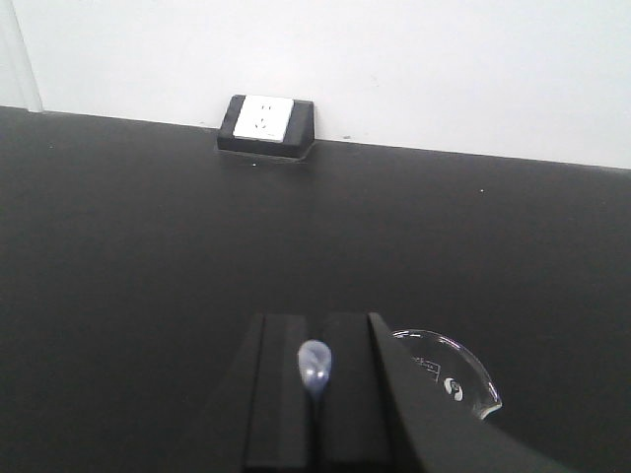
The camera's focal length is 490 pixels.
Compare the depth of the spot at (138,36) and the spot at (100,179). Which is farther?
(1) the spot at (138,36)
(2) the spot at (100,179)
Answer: 1
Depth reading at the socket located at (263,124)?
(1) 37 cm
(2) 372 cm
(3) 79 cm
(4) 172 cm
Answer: 3
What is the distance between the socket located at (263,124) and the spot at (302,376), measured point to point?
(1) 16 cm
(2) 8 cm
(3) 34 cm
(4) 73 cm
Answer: 4
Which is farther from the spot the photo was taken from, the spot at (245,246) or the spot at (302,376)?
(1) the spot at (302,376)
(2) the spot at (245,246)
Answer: 2
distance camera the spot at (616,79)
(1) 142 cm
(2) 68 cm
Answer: 2
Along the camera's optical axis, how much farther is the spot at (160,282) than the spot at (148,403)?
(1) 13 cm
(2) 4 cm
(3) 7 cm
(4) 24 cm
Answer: 1
